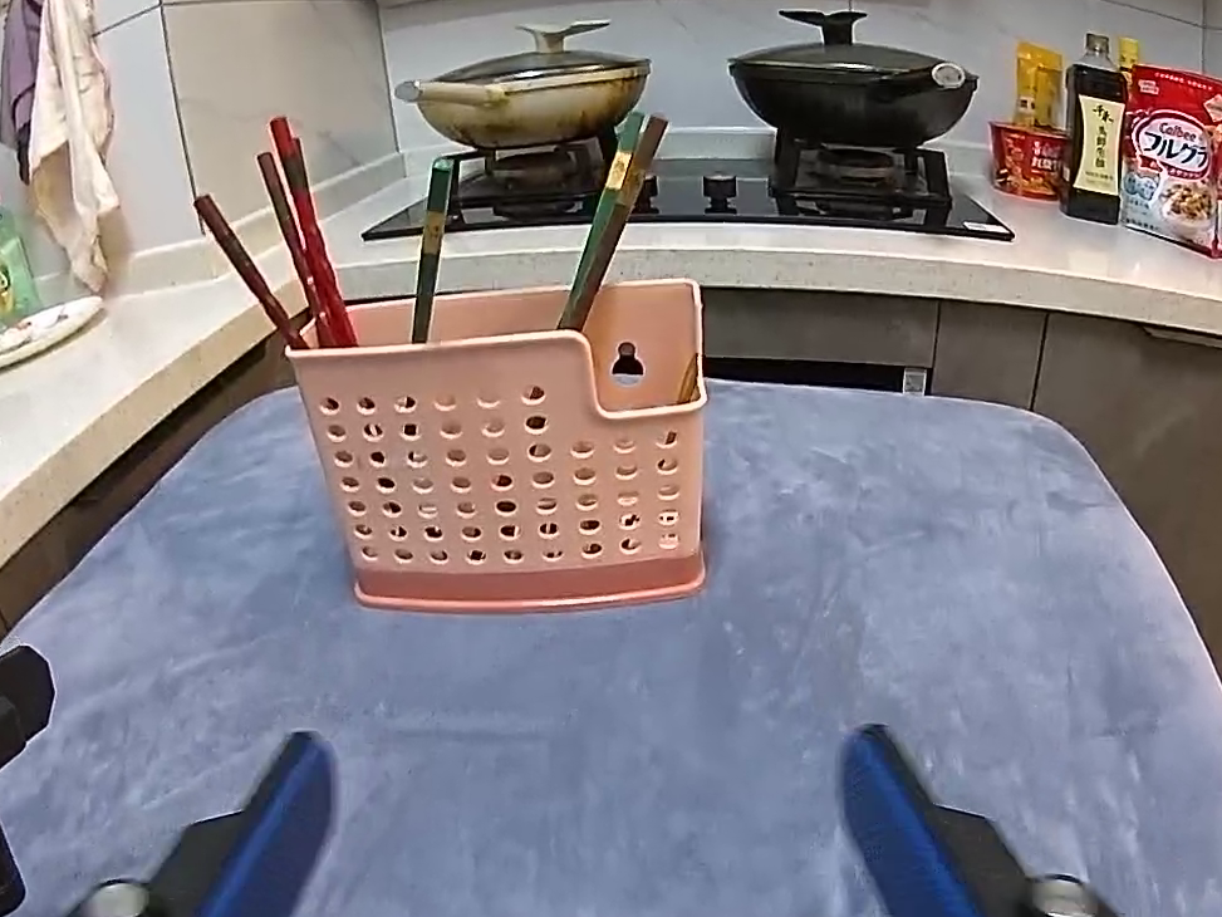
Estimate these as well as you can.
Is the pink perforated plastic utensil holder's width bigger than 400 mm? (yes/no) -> no
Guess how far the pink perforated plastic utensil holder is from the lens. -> approx. 347 mm
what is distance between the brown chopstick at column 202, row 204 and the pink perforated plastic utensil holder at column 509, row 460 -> approx. 183 mm
